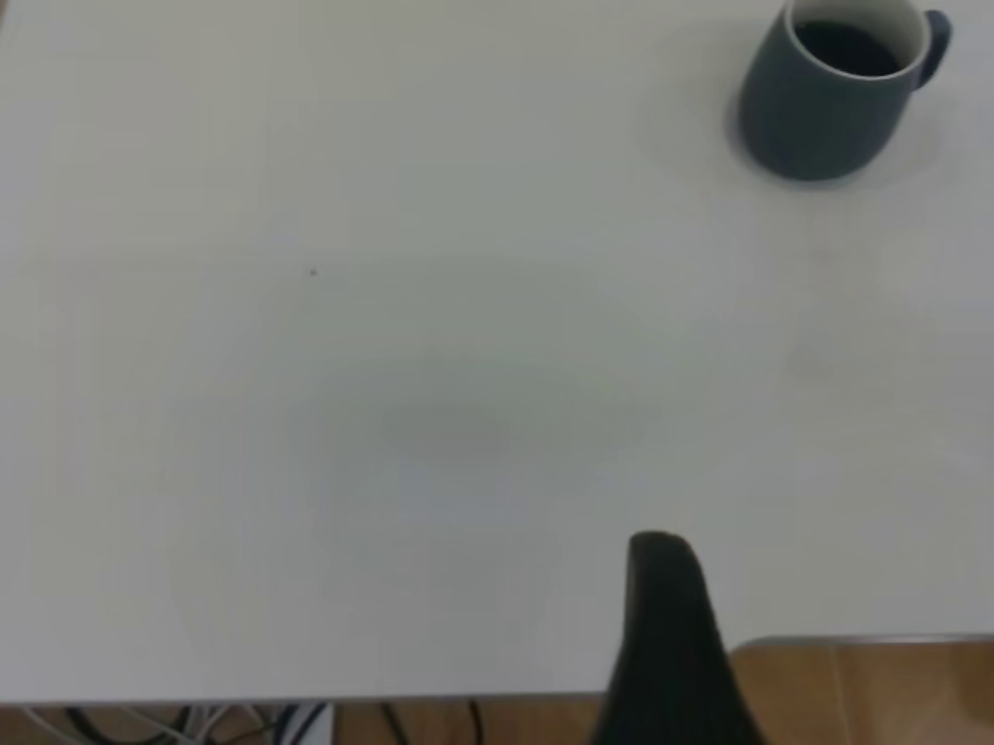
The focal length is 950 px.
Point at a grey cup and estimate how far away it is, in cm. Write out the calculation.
Pixel: (816, 117)
Opposite edges: (762, 41), (900, 116)
Size in the image = √((900 - 762)² + (116 - 41)²) = 157 px
Physical size ≈ 8.9 cm
Distance = focal length × physical size / size in the image = 950 × 8.9 / 157 = 53.9 cm
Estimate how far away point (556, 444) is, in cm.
51.7
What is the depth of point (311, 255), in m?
0.565
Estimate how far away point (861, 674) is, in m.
1.525
